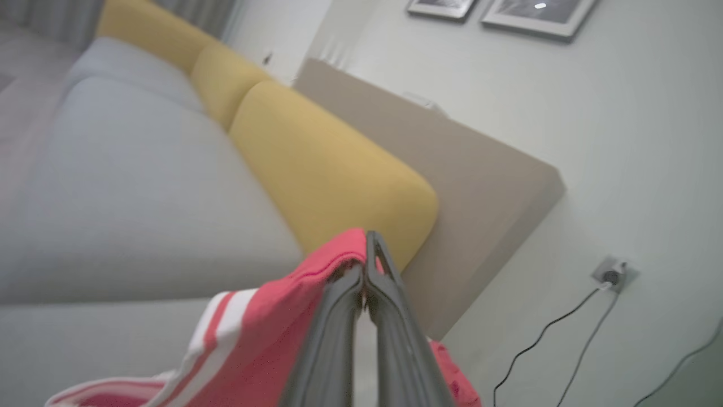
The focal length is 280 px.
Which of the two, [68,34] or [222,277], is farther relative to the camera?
[68,34]

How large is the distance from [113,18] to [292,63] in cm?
137.6

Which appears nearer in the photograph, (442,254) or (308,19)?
(442,254)

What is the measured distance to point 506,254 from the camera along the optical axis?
0.927 metres

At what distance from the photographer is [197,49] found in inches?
85.03

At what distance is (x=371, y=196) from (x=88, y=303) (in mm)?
599

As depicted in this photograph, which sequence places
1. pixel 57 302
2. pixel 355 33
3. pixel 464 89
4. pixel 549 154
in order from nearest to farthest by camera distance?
pixel 57 302 → pixel 549 154 → pixel 464 89 → pixel 355 33

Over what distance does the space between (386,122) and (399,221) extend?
0.578 metres

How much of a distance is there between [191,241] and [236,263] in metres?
0.102

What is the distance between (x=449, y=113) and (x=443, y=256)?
2.352 feet

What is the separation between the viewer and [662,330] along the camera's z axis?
2.319ft

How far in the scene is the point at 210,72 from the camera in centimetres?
179.3

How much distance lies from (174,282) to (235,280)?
12.2 cm

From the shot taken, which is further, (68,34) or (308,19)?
(68,34)

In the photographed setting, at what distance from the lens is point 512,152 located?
818 millimetres

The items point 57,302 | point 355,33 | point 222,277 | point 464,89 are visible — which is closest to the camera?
point 57,302

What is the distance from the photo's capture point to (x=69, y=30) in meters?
2.265

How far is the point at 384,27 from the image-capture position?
1.641m

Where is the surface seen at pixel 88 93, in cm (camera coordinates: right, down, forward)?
(-91.4, -41.0, 87.4)

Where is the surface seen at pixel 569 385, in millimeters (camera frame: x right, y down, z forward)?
(648, 529, 825)

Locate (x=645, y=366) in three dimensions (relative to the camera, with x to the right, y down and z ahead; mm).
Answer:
(790, 420, 716)

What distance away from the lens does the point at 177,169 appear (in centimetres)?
72.4

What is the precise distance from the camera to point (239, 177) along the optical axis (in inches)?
36.69
